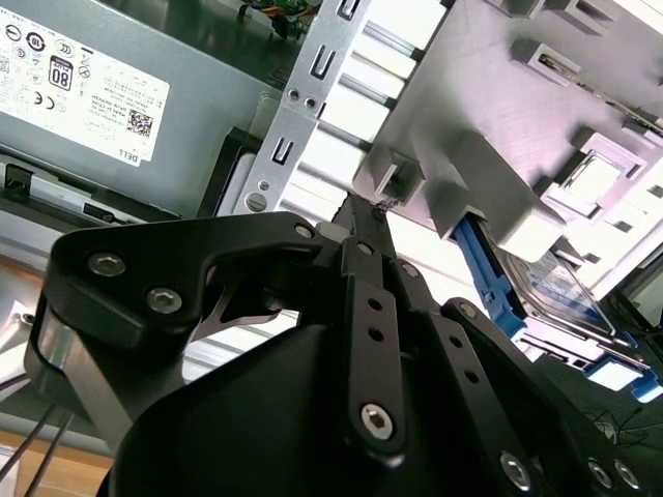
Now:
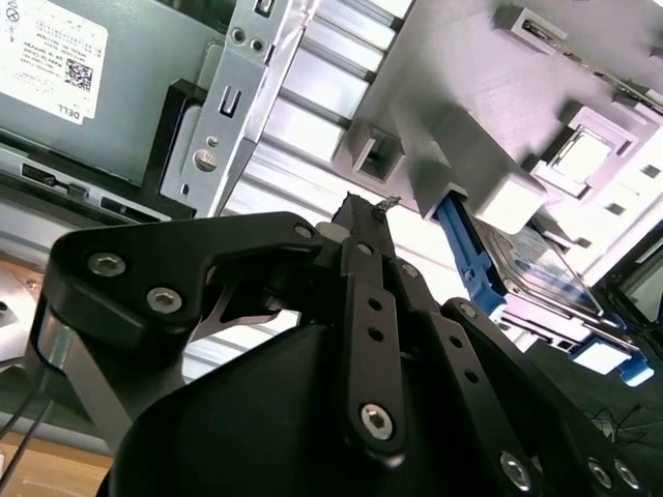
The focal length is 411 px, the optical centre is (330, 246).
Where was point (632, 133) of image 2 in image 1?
[641, 157]
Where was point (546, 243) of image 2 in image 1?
[558, 262]
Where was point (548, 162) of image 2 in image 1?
[560, 183]
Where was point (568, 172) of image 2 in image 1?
[579, 193]
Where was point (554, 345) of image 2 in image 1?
[570, 363]
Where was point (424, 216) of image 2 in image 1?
[441, 236]
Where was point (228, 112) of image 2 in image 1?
[280, 160]
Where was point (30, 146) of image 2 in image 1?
[91, 186]
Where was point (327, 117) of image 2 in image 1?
[349, 140]
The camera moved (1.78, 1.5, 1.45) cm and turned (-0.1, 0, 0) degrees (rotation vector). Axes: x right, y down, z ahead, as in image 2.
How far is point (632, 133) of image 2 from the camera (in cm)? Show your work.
Match in image 1: (641, 157)
Lens distortion: small
With the camera's turn undone = (641, 157) rotated by (0.1, 0, 0) degrees = (641, 156)
Parallax in y = 156 - 133 = 23 px
Pixels from centre = 156 - 246 = -90 px
Depth = (focal length * move down - pixels from centre * move ahead) / parallax = (411 * 1.5 - (-90) * 1.45) / 23 = (616.5 - (-130.5)) / 23 = 747 / 23 = 32.5 cm
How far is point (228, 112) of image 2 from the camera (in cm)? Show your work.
Match in image 1: (280, 160)
Lens distortion: small
With the camera's turn undone = (280, 160) rotated by (0.1, 0, 0) degrees = (280, 159)
Parallax in x = 280 - 228 = 52 px
Pixels from centre = 280 - 330 = -50 px
Depth = (focal length * move right - pixels from centre * move ahead) / parallax = (411 * 1.78 - (-50) * 1.45) / 52 = (731.58 - (-72.5)) / 52 = 804.08 / 52 = 15.5 cm
